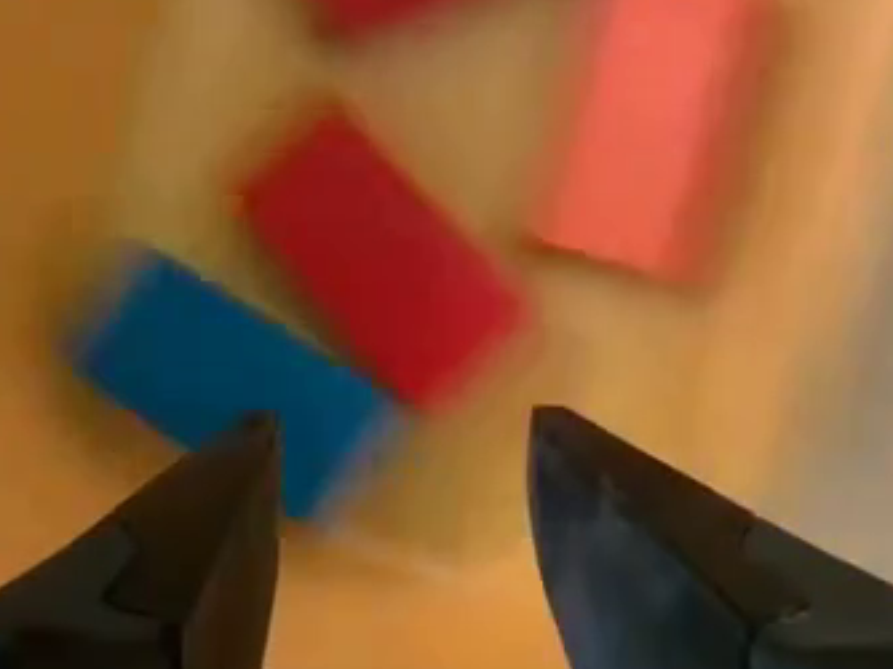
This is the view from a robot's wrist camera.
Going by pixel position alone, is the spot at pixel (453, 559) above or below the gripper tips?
Below

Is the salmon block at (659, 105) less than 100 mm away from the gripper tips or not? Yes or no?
Yes

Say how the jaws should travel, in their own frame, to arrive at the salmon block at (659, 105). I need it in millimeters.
Right 48 mm, up 35 mm, forward 62 mm

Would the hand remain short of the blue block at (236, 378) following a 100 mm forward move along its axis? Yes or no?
No

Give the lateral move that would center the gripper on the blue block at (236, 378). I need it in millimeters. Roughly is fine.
Left 29 mm

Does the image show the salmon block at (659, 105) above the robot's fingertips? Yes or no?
Yes

